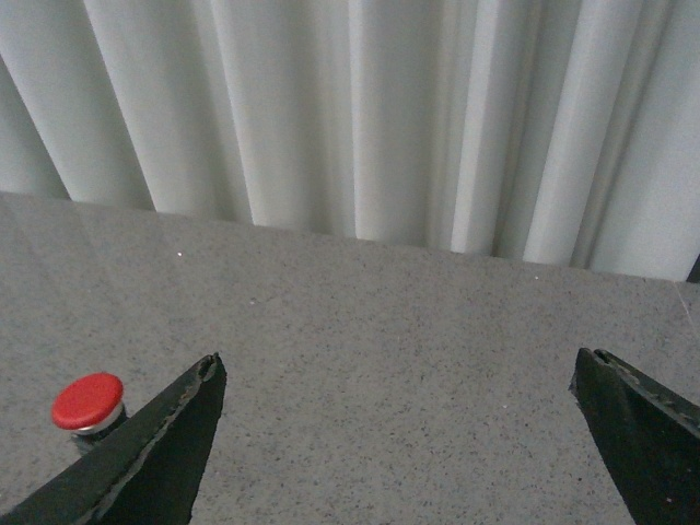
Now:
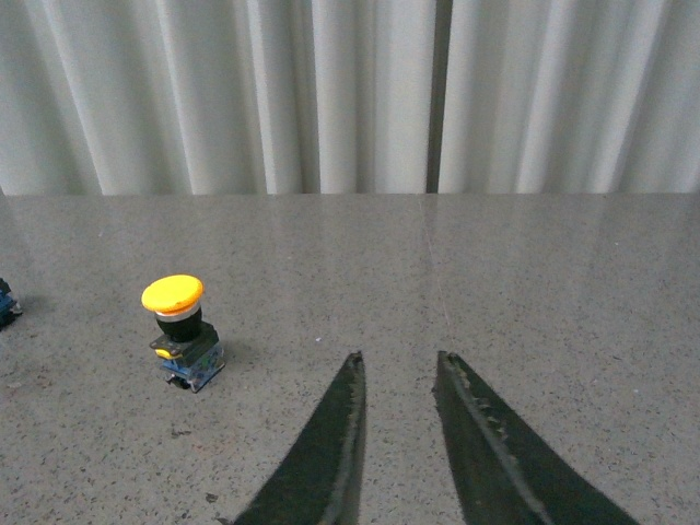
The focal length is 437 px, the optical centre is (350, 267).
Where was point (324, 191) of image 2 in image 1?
[528, 258]
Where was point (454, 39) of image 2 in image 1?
out of view
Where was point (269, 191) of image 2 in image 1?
[453, 249]
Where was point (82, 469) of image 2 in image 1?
out of view
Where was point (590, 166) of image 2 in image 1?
out of view
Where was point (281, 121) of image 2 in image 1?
[490, 167]
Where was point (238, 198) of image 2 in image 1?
[416, 260]
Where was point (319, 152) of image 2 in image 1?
[534, 210]
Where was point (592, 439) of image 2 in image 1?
out of view
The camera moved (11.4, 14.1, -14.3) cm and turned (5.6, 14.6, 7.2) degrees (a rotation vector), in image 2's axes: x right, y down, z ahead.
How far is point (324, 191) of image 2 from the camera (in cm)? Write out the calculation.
Same point in image 1: (528, 258)
Lens distortion: small
With the camera's turn undone = (528, 258) rotated by (-5.6, -14.6, -7.2) degrees = (409, 286)
Shift in y = 286 − 191 = 95 px
Pixels from centre = 286 − 267 = 19 px
Depth = (focal length × move down − pixels from centre × move ahead) ÷ shift = (437 × 14.1 − 19 × (-14.3)) ÷ 95 = (6161.7 − (-271.7)) ÷ 95 = 6433.4 ÷ 95 = 67.7 cm
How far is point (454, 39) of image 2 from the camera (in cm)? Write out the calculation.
Same point in image 1: out of view, so can't triangulate
Estimated depth ≈ 56.1 cm
